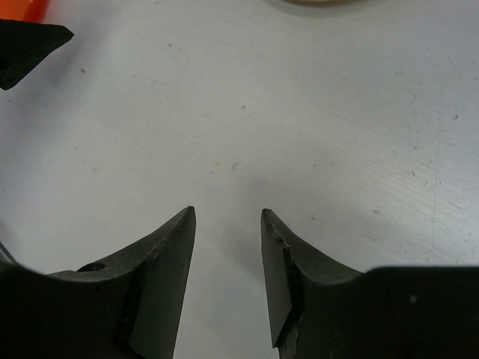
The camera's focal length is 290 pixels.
Query: How far to go forward till I'm level with the orange plate located at (35, 14)? Answer in inches.
Result: 10.5 in.
Query: What lateral correction lines the TCP up with the orange plate located at (35, 14)? Answer in inches.
Result: Left: 8.8 in.
